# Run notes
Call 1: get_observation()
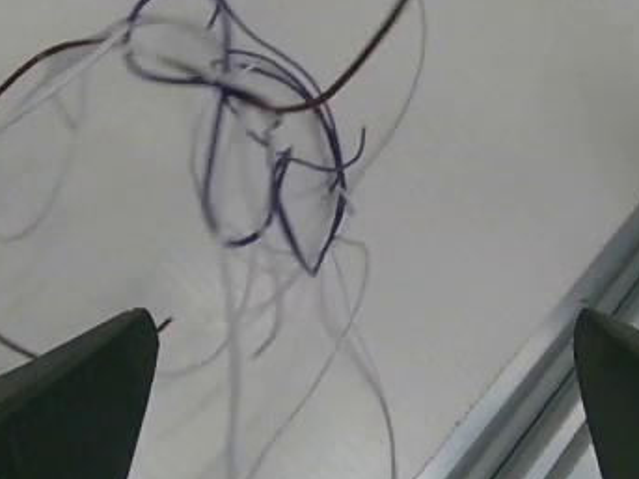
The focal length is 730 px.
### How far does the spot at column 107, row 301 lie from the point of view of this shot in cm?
about 29.7cm

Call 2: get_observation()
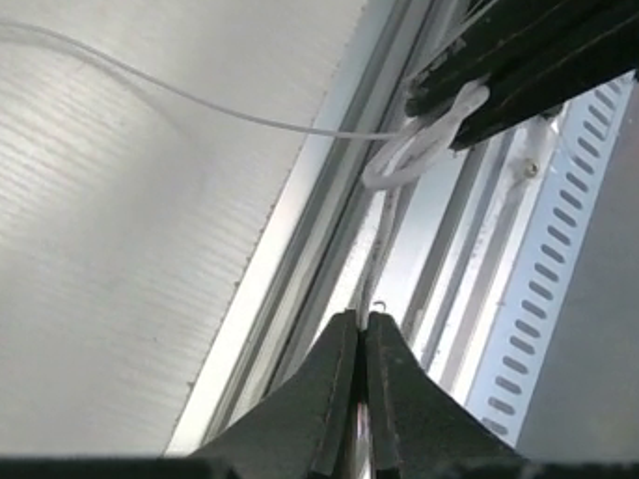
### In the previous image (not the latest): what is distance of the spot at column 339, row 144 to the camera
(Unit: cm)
about 36.3cm

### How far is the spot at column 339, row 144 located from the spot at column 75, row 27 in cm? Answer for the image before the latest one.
about 13.1cm

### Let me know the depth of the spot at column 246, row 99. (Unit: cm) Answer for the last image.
about 31.3cm

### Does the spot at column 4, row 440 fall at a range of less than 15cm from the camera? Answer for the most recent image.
no

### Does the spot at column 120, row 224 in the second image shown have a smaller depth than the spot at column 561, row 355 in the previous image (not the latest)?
yes

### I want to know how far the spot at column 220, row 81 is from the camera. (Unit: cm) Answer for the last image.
about 30.9cm

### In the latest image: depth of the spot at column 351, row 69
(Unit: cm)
about 33.6cm

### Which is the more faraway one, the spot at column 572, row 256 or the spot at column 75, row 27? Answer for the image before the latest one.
the spot at column 572, row 256

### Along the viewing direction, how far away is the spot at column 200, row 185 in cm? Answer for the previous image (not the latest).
about 32.7cm

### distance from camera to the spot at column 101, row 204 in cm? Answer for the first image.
about 30.8cm

